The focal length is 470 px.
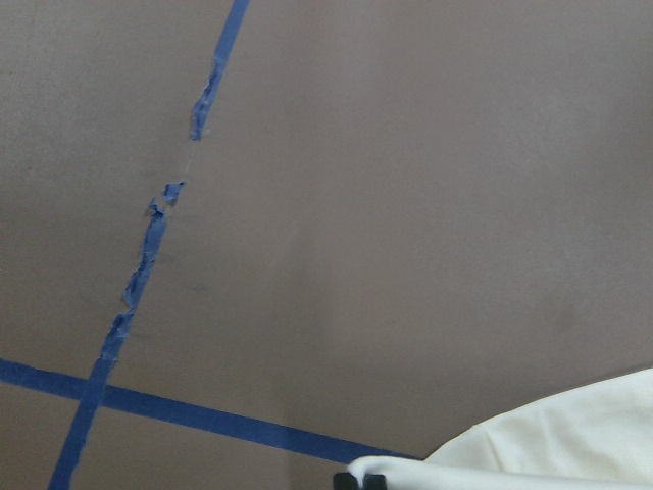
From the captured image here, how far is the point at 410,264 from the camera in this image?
0.835 ft

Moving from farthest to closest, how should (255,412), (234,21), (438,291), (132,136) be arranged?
(234,21) → (132,136) → (438,291) → (255,412)

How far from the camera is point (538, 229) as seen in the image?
10.45 inches

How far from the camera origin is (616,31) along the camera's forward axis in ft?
1.04

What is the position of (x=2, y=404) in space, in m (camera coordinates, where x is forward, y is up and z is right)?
(0.221, -0.074, -0.152)

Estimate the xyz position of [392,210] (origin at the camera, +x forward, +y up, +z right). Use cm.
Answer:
(26.4, 2.1, 3.6)

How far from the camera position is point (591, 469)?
0.734ft

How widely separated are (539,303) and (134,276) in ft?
0.70

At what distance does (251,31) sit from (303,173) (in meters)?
0.11

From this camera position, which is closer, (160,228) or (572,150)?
(160,228)

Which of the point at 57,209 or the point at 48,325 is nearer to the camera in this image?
the point at 48,325

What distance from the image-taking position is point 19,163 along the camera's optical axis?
26.2cm

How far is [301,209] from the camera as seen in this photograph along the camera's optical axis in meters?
0.26

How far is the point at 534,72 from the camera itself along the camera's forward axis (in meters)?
0.30

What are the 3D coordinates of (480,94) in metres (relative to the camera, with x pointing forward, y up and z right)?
(0.294, 0.095, 0.095)

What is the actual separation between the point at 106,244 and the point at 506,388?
21.7 centimetres

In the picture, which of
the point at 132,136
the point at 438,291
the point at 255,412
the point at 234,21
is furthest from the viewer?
the point at 234,21

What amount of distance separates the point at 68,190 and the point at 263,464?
6.97 inches

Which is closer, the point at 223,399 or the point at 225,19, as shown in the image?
the point at 223,399

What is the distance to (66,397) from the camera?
0.22 m

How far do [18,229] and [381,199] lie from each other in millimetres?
194

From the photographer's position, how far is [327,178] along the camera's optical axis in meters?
0.27

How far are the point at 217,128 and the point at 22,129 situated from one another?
0.11 metres
